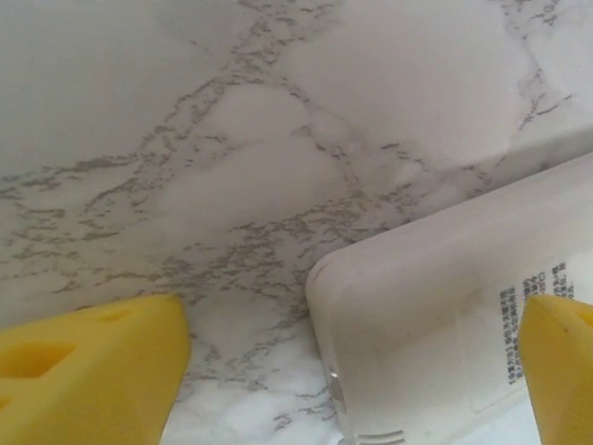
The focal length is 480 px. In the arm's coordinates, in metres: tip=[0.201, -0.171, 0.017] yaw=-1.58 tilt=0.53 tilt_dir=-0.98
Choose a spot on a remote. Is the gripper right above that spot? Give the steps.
Remote: pixel (445, 292)
Going straight down, the gripper lands at: (351, 316)
Gap right in the image: about 0.018 m
Gap up in the image: about 0.005 m
Image right, in the arm's axes = (cos(yaw), sin(yaw)) = (cos(-1.58), sin(-1.58)) = (-0.009, -1.000)
Image up, in the arm's axes = (-sin(yaw), cos(yaw)) = (1.000, -0.009)
Move = gap right * image right + gap up * image up = 0.018 * (-0.009, -1.000) + 0.005 * (1.000, -0.009) = (0.005, -0.018) m
Target = tip + move = (0.201, -0.171) + (0.005, -0.018) = (0.206, -0.189) m
Length of the move = sqrt(0.005^2 + (-0.018)^2) = 0.019 m
Lined up (within 0.02 m)? 0.019 < 0.02, so yes
